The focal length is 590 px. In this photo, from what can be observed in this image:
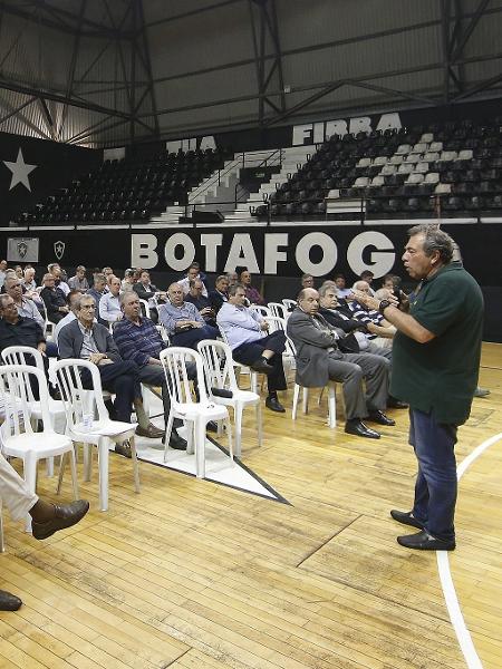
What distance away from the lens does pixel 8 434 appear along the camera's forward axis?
3.24 metres

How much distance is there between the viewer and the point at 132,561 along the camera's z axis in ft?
8.85

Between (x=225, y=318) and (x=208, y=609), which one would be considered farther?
(x=225, y=318)

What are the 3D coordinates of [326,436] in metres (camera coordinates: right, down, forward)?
(0.59, 0.80, 4.62)

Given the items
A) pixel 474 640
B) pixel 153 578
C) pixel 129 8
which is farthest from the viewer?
pixel 129 8

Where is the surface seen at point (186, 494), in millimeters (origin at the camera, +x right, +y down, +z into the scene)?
(-376, 939, 3471)

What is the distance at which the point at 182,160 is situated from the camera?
16.2m

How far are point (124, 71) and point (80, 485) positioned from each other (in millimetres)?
15836

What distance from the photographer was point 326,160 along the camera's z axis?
13.2 metres

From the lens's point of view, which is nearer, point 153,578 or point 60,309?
point 153,578

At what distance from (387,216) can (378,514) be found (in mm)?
7510

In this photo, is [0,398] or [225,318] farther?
[225,318]

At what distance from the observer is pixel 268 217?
11.4 meters

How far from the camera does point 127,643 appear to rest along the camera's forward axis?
211 cm

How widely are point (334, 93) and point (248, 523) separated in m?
13.0

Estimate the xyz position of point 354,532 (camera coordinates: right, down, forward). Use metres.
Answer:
(0.53, 1.01, 3.02)

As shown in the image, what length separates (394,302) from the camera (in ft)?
9.11

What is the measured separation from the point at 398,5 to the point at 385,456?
38.3 feet

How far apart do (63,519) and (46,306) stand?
5.77 metres

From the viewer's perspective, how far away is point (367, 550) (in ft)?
9.32

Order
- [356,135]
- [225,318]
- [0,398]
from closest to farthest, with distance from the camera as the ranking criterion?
1. [0,398]
2. [225,318]
3. [356,135]

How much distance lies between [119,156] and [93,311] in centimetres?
1507

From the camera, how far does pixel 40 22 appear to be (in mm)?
15383
